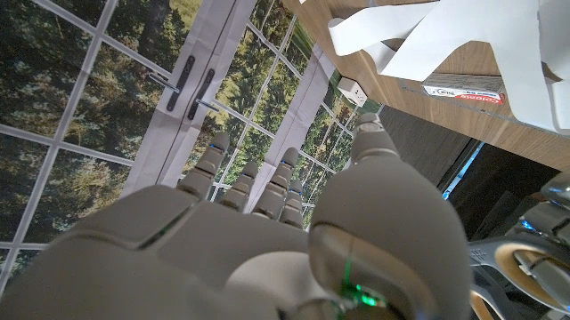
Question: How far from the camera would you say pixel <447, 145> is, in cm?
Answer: 155.3 centimetres

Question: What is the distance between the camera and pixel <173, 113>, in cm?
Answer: 45.6 centimetres

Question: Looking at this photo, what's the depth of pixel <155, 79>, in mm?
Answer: 414 millimetres

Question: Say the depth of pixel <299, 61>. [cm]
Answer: 62.8 centimetres

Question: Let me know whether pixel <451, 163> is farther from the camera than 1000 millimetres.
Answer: Yes

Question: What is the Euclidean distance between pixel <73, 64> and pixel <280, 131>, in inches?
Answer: 18.9 inches

